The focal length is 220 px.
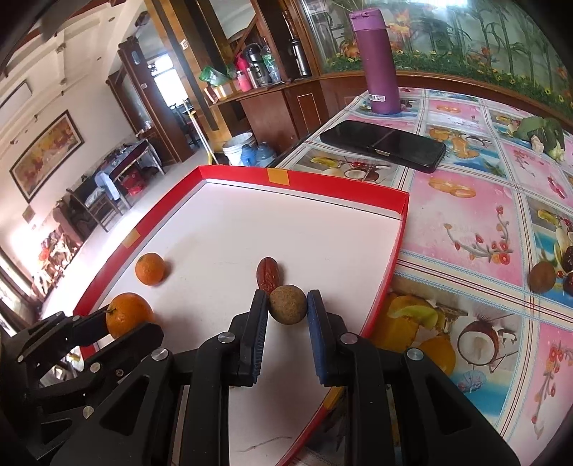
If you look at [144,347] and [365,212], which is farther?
[365,212]

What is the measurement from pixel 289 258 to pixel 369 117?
33.7cm

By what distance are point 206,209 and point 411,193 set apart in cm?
22.3

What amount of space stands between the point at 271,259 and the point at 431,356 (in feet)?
0.41

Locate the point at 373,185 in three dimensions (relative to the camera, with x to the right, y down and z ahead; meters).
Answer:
(0.069, -0.042, 0.159)

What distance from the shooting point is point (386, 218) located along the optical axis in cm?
16.8

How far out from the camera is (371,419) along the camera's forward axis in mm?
40

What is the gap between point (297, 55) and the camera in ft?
3.59

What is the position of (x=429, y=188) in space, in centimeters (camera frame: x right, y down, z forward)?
(14.5, -5.1, 18.2)

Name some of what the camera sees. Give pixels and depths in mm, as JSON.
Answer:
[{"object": "small round brown fruit", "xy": [288, 305], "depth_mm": 114}, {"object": "wrinkled red date", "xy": [269, 274], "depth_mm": 146}]

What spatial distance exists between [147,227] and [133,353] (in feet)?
0.63

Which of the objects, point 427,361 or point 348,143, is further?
point 348,143

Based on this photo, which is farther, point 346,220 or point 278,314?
point 346,220

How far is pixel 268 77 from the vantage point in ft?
4.33

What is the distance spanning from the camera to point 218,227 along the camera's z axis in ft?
0.71

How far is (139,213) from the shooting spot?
7.884 feet

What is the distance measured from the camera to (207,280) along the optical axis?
0.571 ft

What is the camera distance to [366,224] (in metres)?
0.17
